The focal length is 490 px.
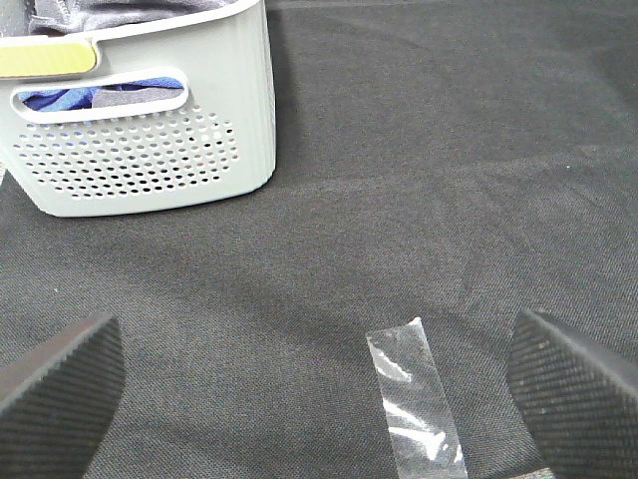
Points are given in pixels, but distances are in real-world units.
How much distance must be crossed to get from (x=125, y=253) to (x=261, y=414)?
0.630 feet

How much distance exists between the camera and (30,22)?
0.497 meters

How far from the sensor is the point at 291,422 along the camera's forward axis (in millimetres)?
343

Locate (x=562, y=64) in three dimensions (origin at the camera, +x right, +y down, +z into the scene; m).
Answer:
(0.295, -0.184, 0.597)

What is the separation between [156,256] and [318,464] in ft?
0.724

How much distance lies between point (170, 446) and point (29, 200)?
0.953ft

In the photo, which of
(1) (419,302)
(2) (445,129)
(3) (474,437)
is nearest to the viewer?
(3) (474,437)

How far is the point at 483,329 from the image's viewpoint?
15.06 inches

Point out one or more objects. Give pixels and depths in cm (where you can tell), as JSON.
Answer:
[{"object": "basket", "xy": [150, 150], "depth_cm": 40.2}, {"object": "towel", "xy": [140, 11]}]

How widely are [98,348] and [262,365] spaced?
0.904ft

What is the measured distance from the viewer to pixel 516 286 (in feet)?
1.331

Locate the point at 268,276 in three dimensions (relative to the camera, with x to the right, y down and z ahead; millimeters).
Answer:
(-41, 50, 419)

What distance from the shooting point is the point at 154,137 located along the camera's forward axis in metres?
0.392

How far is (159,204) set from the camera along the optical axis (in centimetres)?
45.4

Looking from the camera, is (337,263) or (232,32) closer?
(232,32)

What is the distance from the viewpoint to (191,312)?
1.310 feet

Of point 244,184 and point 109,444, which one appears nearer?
point 109,444

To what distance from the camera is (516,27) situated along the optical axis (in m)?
0.653
